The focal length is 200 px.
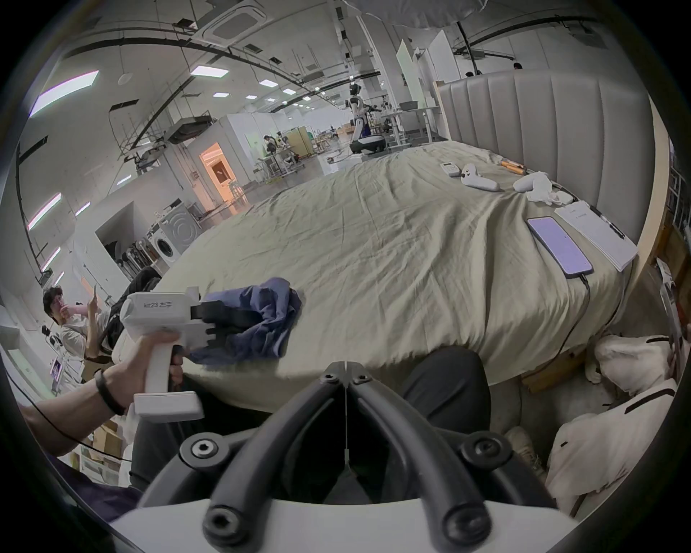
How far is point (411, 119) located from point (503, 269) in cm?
555.2

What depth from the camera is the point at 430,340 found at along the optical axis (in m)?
0.23

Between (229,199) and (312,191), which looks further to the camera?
(229,199)

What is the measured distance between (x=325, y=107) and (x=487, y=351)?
785.3 cm

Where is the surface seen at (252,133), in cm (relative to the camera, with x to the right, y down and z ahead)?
(-346.7, -530.2, 586.8)

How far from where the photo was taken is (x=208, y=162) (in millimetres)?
5728

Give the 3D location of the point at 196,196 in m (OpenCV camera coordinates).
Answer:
(-5.494, -2.932, 5.830)

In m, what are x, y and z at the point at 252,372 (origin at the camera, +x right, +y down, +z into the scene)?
(-0.146, 0.151, 0.277)

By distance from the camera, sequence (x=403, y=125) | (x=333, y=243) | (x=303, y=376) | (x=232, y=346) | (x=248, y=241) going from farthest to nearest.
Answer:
(x=403, y=125), (x=248, y=241), (x=333, y=243), (x=232, y=346), (x=303, y=376)

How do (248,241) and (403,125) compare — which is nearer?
(248,241)

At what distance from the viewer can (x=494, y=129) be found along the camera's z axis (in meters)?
0.51

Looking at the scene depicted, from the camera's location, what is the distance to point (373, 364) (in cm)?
23.3

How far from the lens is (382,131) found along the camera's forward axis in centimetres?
426.1

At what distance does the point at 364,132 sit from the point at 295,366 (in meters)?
4.45

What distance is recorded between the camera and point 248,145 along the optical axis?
5.77m

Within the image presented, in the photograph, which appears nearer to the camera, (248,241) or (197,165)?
(248,241)

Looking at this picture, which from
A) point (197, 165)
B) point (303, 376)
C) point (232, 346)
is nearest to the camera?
point (303, 376)

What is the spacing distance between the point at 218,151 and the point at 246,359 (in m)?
8.29

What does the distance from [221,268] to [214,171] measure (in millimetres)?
8027

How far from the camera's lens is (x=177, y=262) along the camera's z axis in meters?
1.05

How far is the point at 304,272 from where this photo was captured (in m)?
0.42

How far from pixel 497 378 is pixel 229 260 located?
774 mm

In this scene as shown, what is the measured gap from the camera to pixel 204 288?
0.54m
